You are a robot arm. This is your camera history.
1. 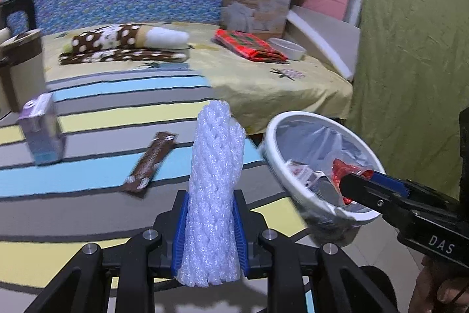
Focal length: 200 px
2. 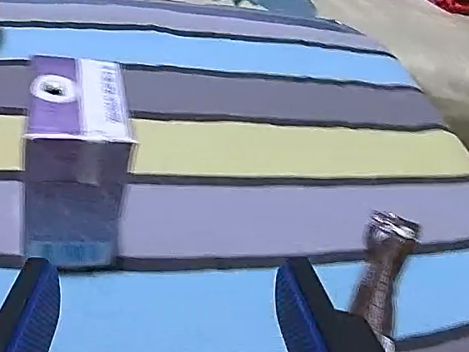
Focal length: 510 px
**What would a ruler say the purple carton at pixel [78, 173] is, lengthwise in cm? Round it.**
8

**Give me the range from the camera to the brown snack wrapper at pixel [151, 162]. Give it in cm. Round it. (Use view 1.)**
21

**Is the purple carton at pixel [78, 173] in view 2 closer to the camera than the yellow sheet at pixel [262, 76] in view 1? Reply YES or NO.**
YES

